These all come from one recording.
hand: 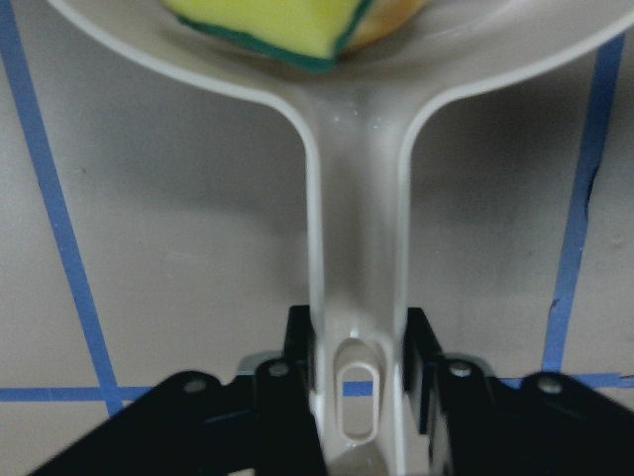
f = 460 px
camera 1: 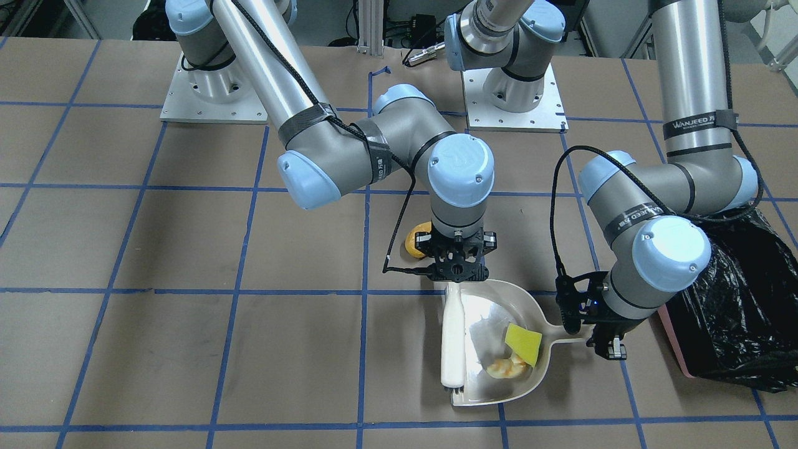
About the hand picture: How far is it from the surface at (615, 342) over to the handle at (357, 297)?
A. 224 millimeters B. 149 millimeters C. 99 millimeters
B.
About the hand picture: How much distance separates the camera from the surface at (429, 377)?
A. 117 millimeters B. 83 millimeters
A.
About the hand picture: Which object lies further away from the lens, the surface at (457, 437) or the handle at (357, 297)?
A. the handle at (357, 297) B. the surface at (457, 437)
A.
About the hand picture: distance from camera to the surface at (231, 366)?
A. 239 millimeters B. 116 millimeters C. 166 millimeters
A.
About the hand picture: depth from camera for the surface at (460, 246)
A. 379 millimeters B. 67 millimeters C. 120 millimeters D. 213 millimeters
D.
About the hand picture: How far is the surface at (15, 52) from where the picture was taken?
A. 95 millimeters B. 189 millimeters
B.
